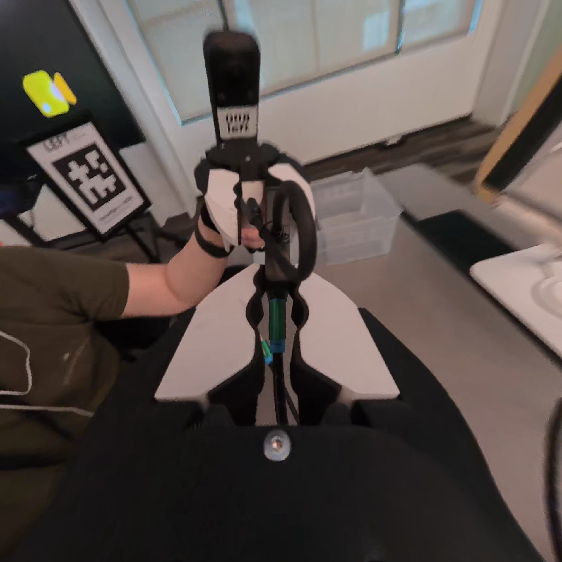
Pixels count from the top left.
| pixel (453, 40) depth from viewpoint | 89.3 inches |
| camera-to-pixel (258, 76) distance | 8.1 inches |
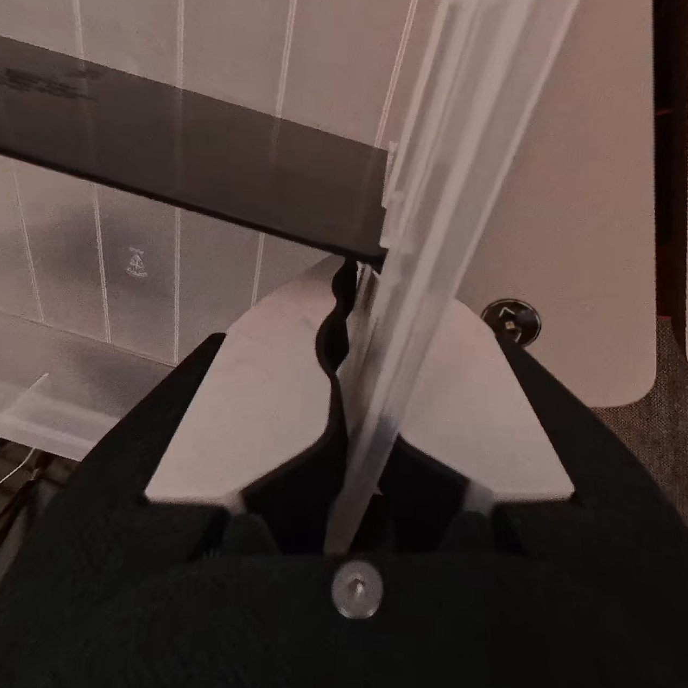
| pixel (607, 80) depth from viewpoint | 7.2 inches |
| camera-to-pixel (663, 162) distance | 8.4 inches |
